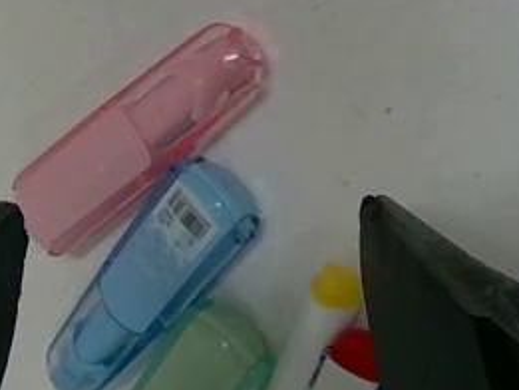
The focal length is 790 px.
Please work out how wide the blue highlighter located at (x=199, y=221) is. Answer in centimeters. Tell me briefly.
Answer: Close to 2.5 cm.
Checking: how far is the blue highlighter located at (x=199, y=221) from my camera right now? Answer in centimeters. Tell me briefly.
Answer: Estimated at 19.3 cm.
Please compute the straight-line distance between the pink highlighter located at (x=195, y=92) and the green highlighter located at (x=207, y=375). Answer in centimeters. Tell me briefly.
Answer: Close to 7.2 cm.
